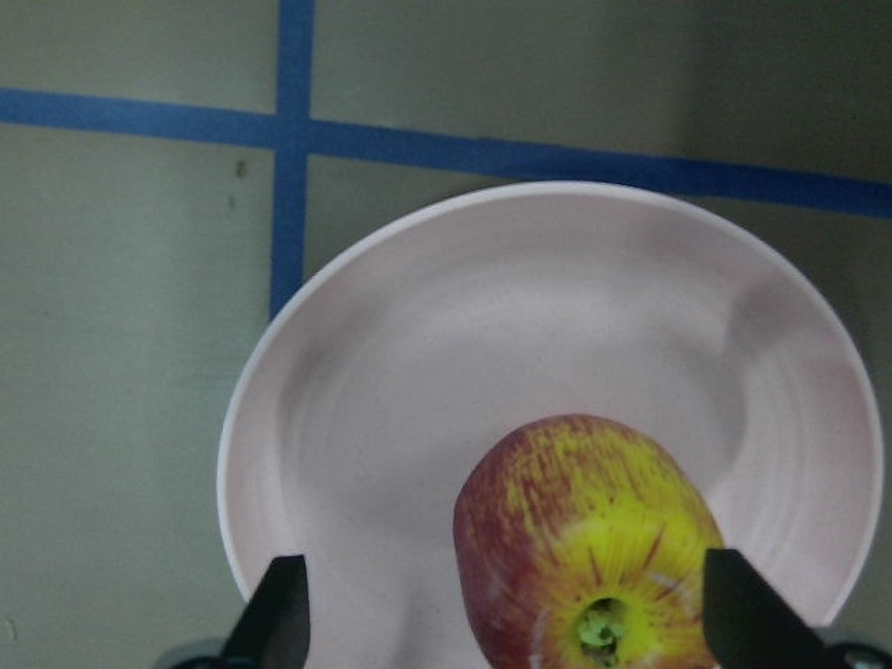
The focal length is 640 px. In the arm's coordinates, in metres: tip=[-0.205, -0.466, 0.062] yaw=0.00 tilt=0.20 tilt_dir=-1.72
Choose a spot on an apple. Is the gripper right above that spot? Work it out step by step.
Apple: pixel (594, 542)
Where the gripper would land: (499, 568)
Error right in the picture ~ 0.021 m
Error up in the picture ~ 0.013 m
Picture right, in the arm's axes = (cos(yaw), sin(yaw)) = (cos(0.00), sin(0.00)) = (1.000, 0.000)
Picture up, in the arm's axes = (-sin(yaw), cos(yaw)) = (0.000, 1.000)
Move = error right * picture right + error up * picture up = 0.021 * (1.000, 0.000) + 0.013 * (0.000, 1.000) = (0.021, 0.013) m
New position = tip + move = (-0.205, -0.466) + (0.021, 0.013) = (-0.184, -0.453) m
Distance to move = sqrt(0.021**2 + 0.013**2) = 0.025 m
Lined up (within 0.02 m)? 0.025 >= 0.02, so no
